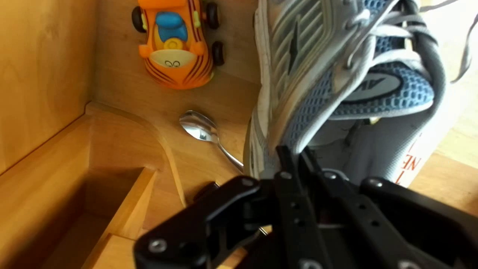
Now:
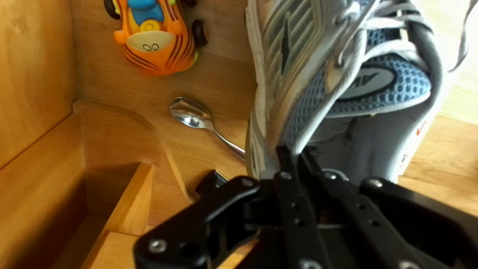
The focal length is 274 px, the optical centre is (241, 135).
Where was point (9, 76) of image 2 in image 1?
[36, 78]
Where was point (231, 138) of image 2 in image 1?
[234, 152]
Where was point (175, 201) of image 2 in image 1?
[172, 208]
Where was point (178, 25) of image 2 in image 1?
[200, 46]
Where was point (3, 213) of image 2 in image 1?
[11, 207]
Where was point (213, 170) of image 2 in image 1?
[212, 182]
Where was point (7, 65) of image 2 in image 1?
[35, 67]
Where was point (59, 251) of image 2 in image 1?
[54, 247]
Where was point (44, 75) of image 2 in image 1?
[66, 77]
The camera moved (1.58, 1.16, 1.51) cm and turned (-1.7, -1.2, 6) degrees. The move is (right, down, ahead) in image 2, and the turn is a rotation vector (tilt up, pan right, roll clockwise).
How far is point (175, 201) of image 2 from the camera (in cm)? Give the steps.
Same point in image 1: (172, 208)
Lens distortion: small
Without the rotation = (172, 208) rotated by (1.7, 1.2, -6) degrees = (186, 205)
Parallax in x = 186 − 175 = 11 px
Pixels from centre = 186 − 241 = -55 px
Depth = (focal length × move right − pixels from centre × move ahead) ÷ parallax = (274 × 1.58 − (-55) × 1.51) ÷ 11 = (432.92 − (-83.05)) ÷ 11 = 515.97 ÷ 11 = 46.9 cm
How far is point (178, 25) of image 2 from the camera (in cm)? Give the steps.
Same point in image 1: (200, 46)
Lens distortion: small
Without the rotation = (200, 46) rotated by (1.7, 1.2, -6) degrees = (196, 42)
Parallax in x = 196 − 178 = 18 px
Pixels from centre = 196 − 241 = -45 px
Depth = (focal length × move right − pixels from centre × move ahead) ÷ parallax = (274 × 1.58 − (-45) × 1.51) ÷ 18 = (432.92 − (-67.95)) ÷ 18 = 500.87 ÷ 18 = 27.8 cm
